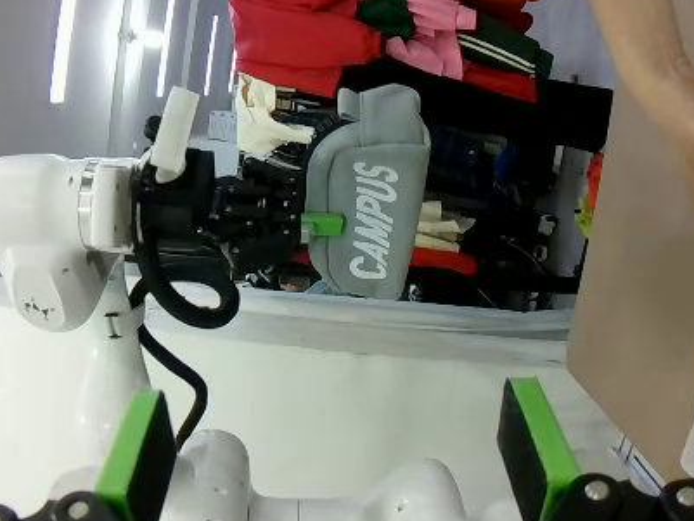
- farther from camera: the point at column 454, row 213 or the point at column 149, row 51? Tell me briefly.
- The point at column 149, row 51.
- Tell me the distance from the camera to the point at column 232, row 191. Measure in m. Answer in a sentence.
- It's about 0.54 m away.
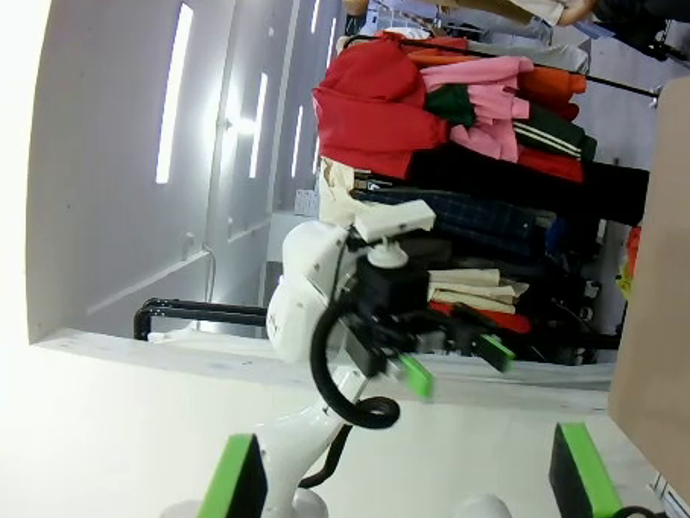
- farther from camera: the point at column 222, row 274 or the point at column 537, row 272? Tell me briefly.
- The point at column 222, row 274.
- Tell me the distance from the camera to the point at column 446, row 505. Measure in m. Answer in a sentence.
- It's about 1.87 m away.
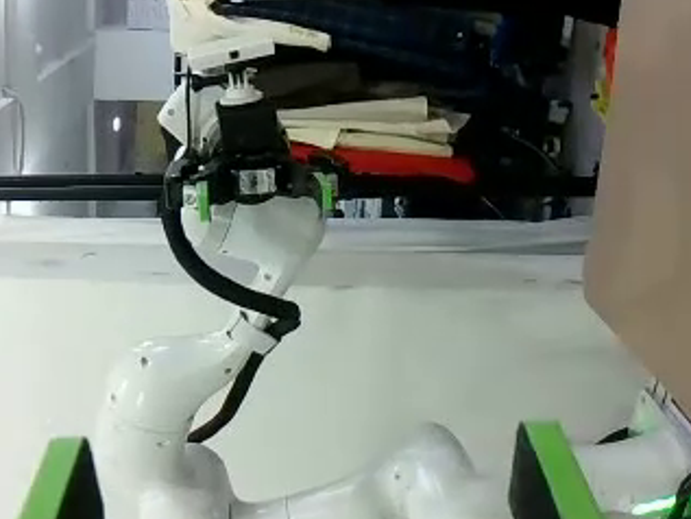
- farther from camera: the point at column 360, row 55 or the point at column 689, row 247? Tell me briefly.
- The point at column 360, row 55.
- Tell me the distance from the camera to the point at column 125, row 147. Measure in m. Answer in a sentence.
- It's about 6.07 m away.
